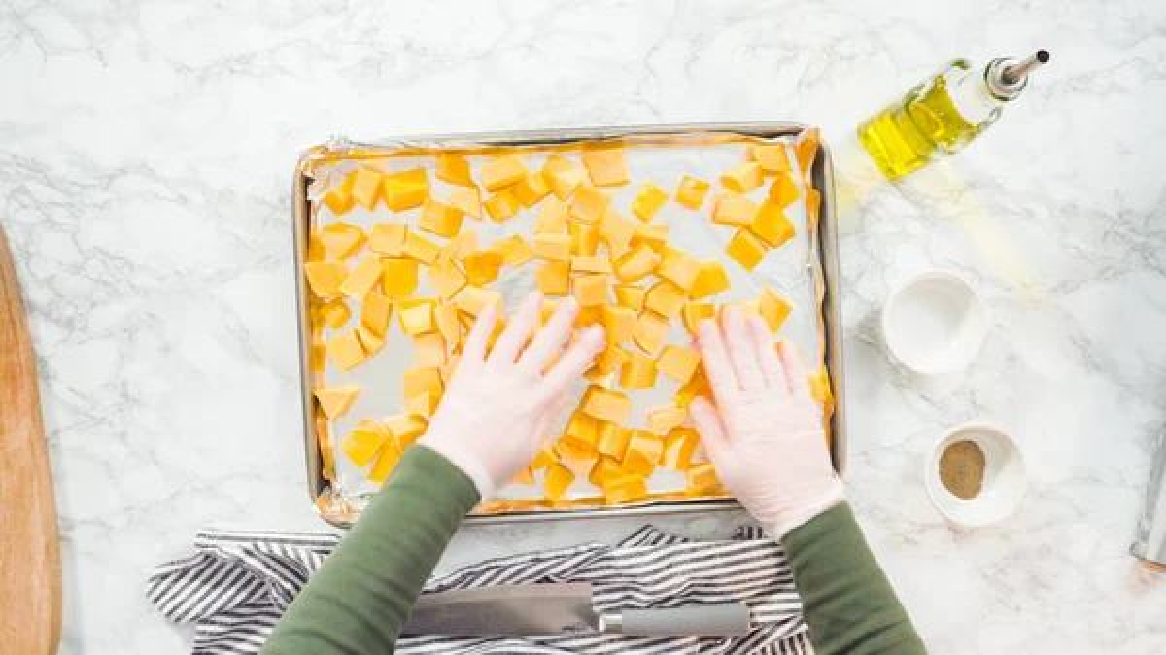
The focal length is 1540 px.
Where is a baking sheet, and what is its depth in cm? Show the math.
Pixel: (517, 282)
Edges: (308, 341), (828, 216)
Apparent span = sqrt((828 - 308)^2 + (341 - 216)^2) = 535 px
True span ≈ 45.1 cm
Distance from the camera = focal length * true span / apparent span = 1540 * 45.1 / 535 = 129.8 cm
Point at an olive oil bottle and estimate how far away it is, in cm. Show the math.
Pixel: (943, 113)
Edges: (871, 156), (1048, 53)
Apparent span = sqrt((1048 - 871)^2 + (156 - 53)^2) = 205 px
True span ≈ 16.9 cm
Distance from the camera = focal length * true span / apparent span = 1540 * 16.9 / 205 = 127.0 cm
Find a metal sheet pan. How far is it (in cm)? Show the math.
Pixel: (564, 138)
Edges: (300, 329), (836, 271)
Apparent span = sqrt((836 - 300)^2 + (329 - 271)^2) = 539 px
True span ≈ 44.8 cm
Distance from the camera = focal length * true span / apparent span = 1540 * 44.8 / 539 = 128.0 cm
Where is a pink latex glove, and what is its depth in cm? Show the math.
Pixel: (762, 426)
Edges: (725, 310), (799, 525)
Apparent span = sqrt((799 - 725)^2 + (525 - 310)^2) = 227 px
True span ≈ 18.8 cm
Distance from the camera = focal length * true span / apparent span = 1540 * 18.8 / 227 = 127.5 cm
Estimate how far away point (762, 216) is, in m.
1.27
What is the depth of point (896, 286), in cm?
133.4
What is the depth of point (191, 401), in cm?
136.2
